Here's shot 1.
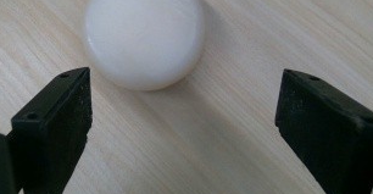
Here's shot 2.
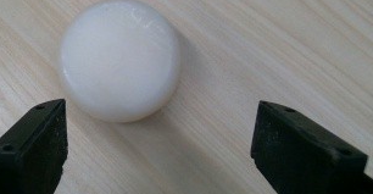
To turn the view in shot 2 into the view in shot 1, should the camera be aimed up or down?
Down.
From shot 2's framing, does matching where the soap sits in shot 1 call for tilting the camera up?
No.
